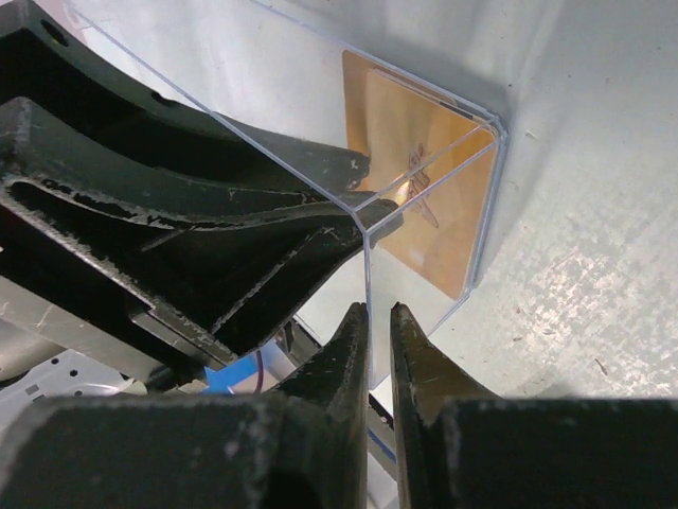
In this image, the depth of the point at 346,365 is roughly 0.09 m.
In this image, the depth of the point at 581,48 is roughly 0.10 m.
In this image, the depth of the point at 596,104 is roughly 0.11 m.
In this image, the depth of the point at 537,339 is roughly 0.18 m.
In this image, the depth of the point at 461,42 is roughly 0.13 m.
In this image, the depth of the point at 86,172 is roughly 0.10 m.
